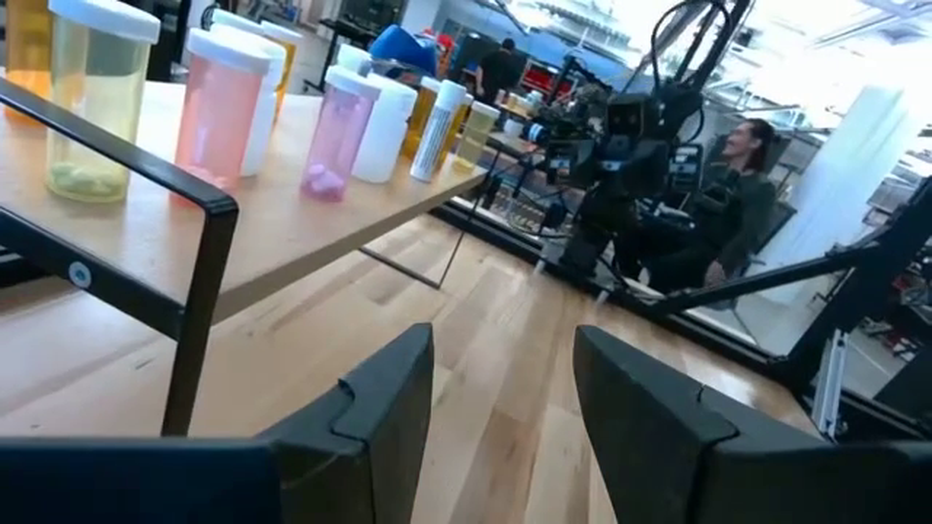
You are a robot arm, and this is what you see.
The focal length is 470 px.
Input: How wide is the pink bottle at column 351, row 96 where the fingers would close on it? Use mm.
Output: 22 millimeters
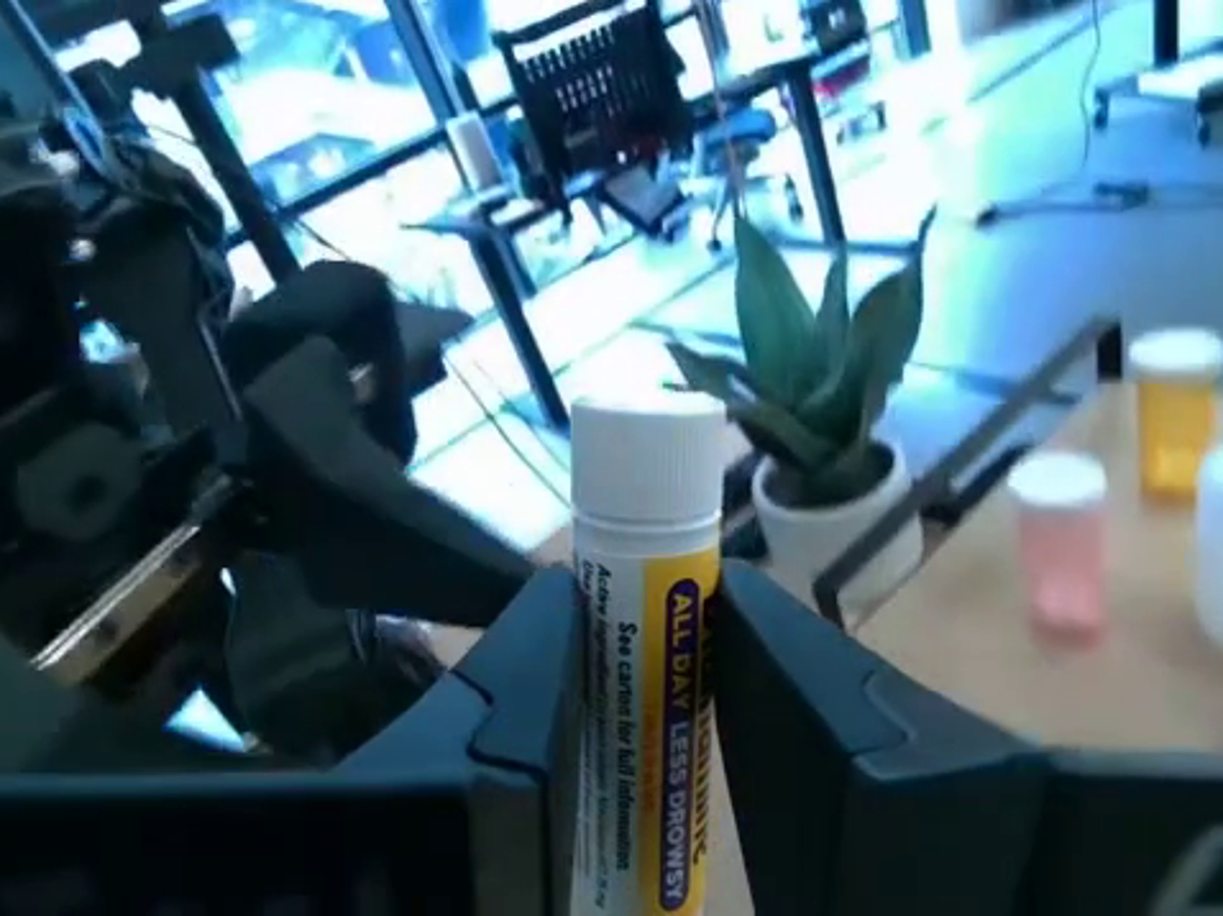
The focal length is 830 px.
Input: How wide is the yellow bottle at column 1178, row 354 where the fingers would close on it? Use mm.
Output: 27 millimeters
